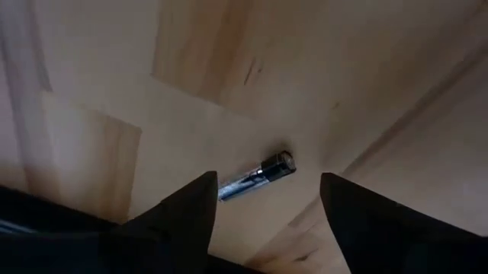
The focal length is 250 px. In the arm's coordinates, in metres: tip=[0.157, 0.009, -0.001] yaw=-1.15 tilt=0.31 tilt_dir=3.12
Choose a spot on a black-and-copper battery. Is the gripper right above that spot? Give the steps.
Black-and-copper battery: at (277, 167)
Going straight down, the gripper lands at: (269, 177)
Gap right in the image ≈ 0.003 m
Gap up in the image ≈ 0.006 m
Image right, in the arm's axes = (cos(yaw), sin(yaw)) = (cos(-1.15), sin(-1.15)) = (0.408, -0.913)
Image up, in the arm's axes = (-sin(yaw), cos(yaw)) = (0.913, 0.408)
Move = gap right × image right + gap up × image up = 0.003 × (0.408, -0.913) + 0.006 × (0.913, 0.408) = (0.007, 0.000) m
Goal = tip + move = (0.157, 0.009) + (0.007, 0.000) = (0.164, 0.009) m
Distance to move = √(0.007² + 0.000²) = 0.007 m
Lined up (within 0.02 m)? 0.007 < 0.02, so yes
